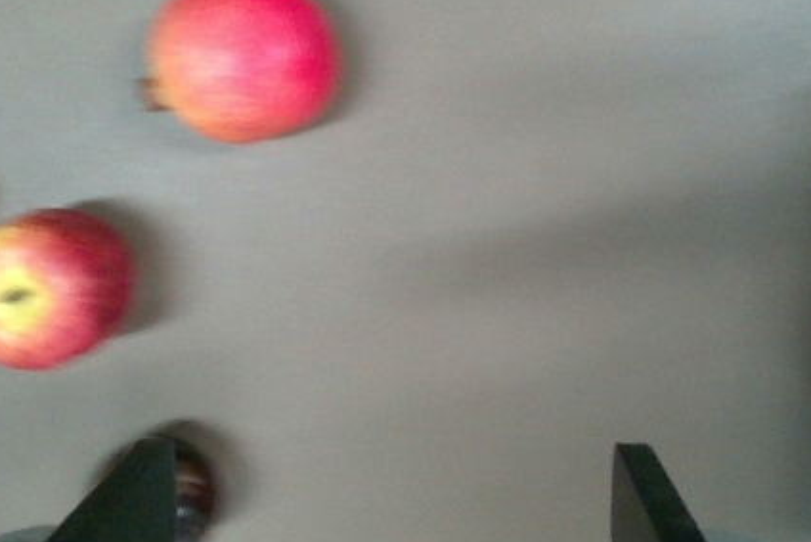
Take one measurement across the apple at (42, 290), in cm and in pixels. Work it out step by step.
Physical size ≈ 6.4 cm
Opposite edges: (16, 219), (67, 360)
Size in the image = √((67 − 16)² + (360 − 219)²) = 150 px
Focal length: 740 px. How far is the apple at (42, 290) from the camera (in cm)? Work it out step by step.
Distance = focal length × physical size / size in the image = 740 × 6.4 / 150 = 31.6 cm
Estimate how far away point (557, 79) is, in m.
0.369
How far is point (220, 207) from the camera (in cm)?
37.2
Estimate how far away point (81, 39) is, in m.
0.362
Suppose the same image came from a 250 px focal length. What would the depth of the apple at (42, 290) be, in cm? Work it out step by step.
Distance = focal length × physical size / size in the image = 250 × 6.4 / 150 = 10.7 cm
